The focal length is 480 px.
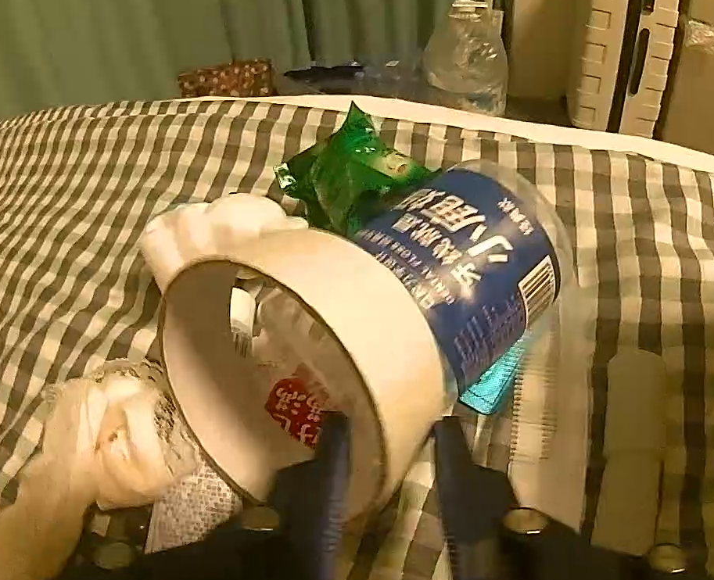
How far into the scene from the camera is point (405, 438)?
3.95 inches

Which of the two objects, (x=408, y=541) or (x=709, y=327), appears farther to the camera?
(x=709, y=327)

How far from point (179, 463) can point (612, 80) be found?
1.476 m

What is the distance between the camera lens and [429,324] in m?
0.108

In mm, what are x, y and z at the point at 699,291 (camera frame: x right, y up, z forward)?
(142, 0, 165)

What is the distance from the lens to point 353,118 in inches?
7.91

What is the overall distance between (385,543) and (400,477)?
0.131 ft

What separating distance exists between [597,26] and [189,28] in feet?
4.086

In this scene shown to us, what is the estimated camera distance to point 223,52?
5.149 feet

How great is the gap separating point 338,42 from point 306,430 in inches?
79.68

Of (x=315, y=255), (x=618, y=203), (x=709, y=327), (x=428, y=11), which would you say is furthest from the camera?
(x=428, y=11)

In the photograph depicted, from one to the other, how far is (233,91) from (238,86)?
0.099 ft

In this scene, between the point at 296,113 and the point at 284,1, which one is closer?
the point at 296,113

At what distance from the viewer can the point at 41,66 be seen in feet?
2.651

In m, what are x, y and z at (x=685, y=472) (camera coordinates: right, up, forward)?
(0.108, -0.060, 0.125)

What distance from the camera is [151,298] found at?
0.699 feet

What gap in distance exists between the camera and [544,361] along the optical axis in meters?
0.166

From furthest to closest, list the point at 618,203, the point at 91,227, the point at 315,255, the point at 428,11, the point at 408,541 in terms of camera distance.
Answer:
the point at 428,11, the point at 91,227, the point at 618,203, the point at 408,541, the point at 315,255

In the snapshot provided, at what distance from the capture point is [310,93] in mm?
1681

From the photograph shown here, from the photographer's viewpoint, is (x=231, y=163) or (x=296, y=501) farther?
(x=231, y=163)

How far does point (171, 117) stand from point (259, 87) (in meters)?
1.404

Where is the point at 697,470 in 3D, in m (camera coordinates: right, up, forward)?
(0.113, -0.060, 0.124)

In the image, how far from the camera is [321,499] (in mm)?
83
